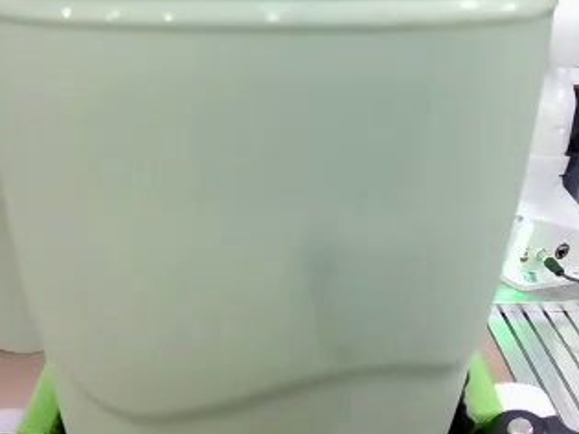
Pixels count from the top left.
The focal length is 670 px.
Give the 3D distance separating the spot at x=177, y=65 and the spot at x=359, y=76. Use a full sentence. The Euclidean distance from the spot at x=177, y=65 to the spot at x=359, y=76 measures 1.7 centimeters.
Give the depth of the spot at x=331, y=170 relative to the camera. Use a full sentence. Along the camera's viewing axis, the spot at x=331, y=170 is 6.5 centimeters out.
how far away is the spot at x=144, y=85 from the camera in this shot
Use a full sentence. The z-distance from the camera to the spot at x=144, y=85 is 6.0 centimeters.
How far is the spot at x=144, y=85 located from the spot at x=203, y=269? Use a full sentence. Going straight from the spot at x=144, y=85 to the spot at x=203, y=269 covers 2.1 centimeters.
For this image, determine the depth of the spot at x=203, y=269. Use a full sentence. From the lens, the spot at x=203, y=269 is about 7.0 centimeters away.
